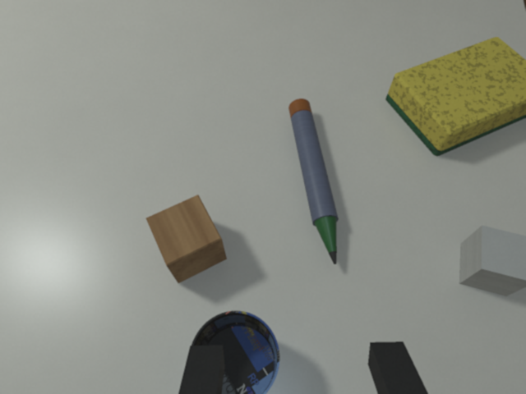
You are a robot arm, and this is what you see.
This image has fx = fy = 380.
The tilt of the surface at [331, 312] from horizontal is 0 deg.
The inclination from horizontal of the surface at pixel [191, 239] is 0 deg.
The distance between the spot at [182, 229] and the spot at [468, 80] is 23.9 cm.
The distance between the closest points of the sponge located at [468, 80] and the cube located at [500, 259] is 7.1 cm.
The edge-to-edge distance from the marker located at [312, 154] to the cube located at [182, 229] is 6.0 cm.
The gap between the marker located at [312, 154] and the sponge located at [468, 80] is 6.6 cm.
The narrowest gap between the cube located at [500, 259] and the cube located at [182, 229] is 14.8 cm.
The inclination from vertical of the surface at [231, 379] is 90 deg.
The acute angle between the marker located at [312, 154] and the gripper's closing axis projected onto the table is 84 deg.
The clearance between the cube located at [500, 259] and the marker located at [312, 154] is 7.8 cm.
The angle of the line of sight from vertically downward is 30 deg.
